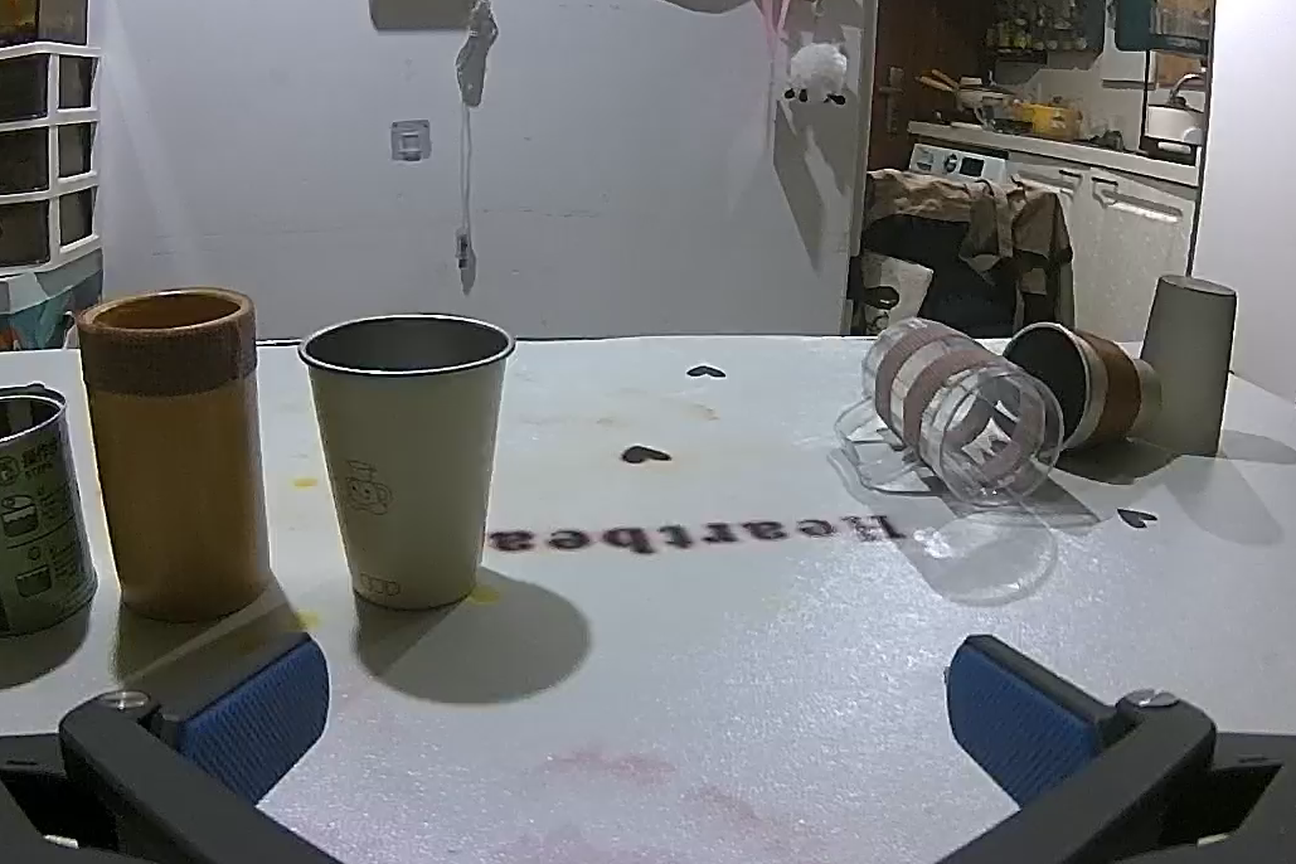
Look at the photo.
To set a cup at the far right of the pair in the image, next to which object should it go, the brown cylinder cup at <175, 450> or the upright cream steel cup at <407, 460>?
The upright cream steel cup.
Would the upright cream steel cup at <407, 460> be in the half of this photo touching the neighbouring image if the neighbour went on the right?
No.
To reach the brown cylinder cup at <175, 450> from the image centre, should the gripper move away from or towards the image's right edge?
Away from.
